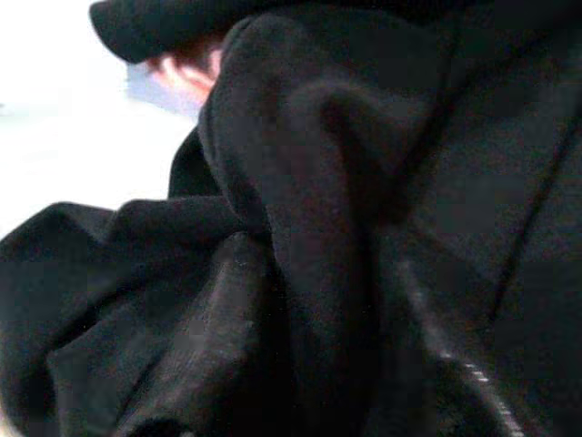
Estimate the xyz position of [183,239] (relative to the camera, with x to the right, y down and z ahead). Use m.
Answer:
(-0.028, 0.006, 0.096)

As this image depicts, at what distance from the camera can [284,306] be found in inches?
2.67

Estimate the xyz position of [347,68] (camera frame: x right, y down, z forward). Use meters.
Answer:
(0.014, -0.035, 0.089)

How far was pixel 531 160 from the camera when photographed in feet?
0.286

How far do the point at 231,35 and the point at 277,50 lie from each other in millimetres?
13

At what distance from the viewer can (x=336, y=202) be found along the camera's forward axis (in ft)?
0.231

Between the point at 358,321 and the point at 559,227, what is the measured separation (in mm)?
51

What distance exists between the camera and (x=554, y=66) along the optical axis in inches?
3.59

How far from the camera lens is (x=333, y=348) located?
0.215 ft

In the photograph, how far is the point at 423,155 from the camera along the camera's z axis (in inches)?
3.72

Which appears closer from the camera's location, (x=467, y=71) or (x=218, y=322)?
(x=218, y=322)

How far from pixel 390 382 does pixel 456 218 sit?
0.045m

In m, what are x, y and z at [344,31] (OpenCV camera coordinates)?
(0.013, -0.046, 0.093)

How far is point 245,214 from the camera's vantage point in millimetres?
79

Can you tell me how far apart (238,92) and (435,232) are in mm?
56

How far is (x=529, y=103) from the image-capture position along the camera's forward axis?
91 mm

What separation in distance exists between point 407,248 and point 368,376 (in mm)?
25

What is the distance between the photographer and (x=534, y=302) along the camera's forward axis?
8.0 cm

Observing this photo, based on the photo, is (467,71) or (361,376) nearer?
(361,376)

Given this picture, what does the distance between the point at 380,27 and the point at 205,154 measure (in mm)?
56

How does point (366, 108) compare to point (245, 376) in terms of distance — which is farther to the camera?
point (366, 108)
